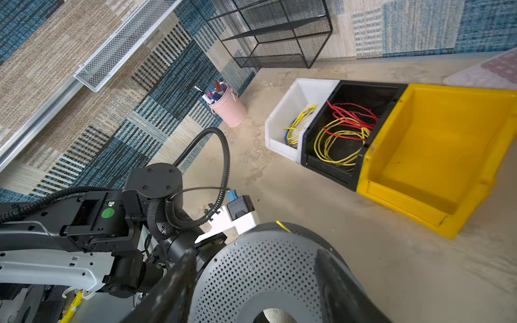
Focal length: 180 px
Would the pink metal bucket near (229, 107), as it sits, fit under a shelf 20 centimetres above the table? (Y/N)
Y
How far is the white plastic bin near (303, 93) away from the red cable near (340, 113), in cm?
Estimated: 16.8 centimetres.
